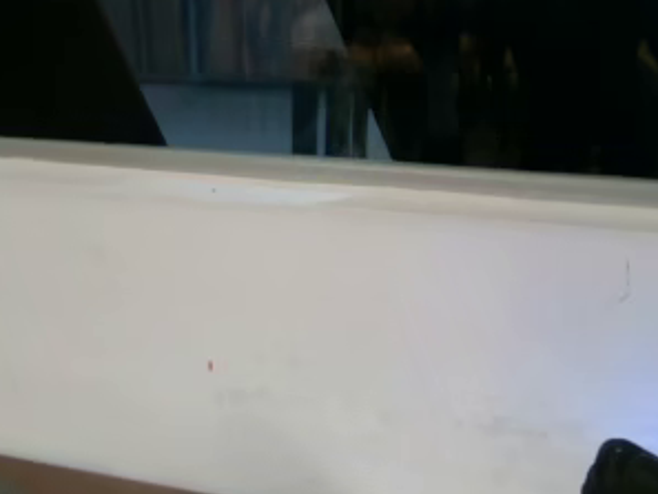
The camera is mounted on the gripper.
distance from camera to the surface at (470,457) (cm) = 71
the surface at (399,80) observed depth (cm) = 61
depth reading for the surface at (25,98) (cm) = 67
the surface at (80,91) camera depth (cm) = 66
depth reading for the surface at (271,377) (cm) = 71
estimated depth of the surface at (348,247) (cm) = 64
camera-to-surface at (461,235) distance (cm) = 62
